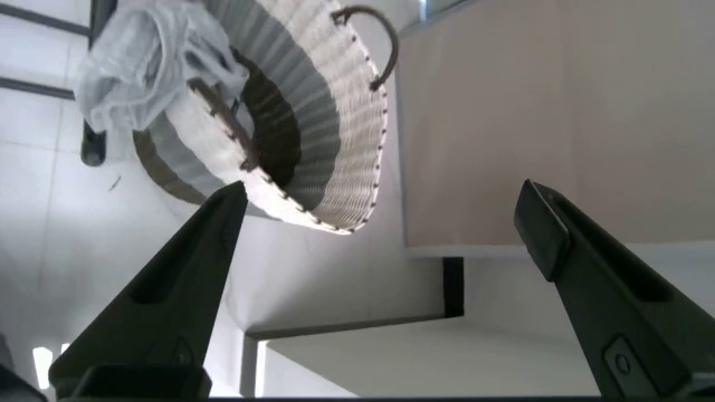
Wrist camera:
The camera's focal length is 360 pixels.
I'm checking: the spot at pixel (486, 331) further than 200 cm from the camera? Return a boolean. False
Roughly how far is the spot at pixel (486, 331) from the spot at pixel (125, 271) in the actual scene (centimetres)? 97.3
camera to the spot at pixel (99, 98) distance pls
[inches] 16.9
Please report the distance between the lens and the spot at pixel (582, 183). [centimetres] 90.2
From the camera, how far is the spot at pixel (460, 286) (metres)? 1.333
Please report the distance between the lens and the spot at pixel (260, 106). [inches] 34.4
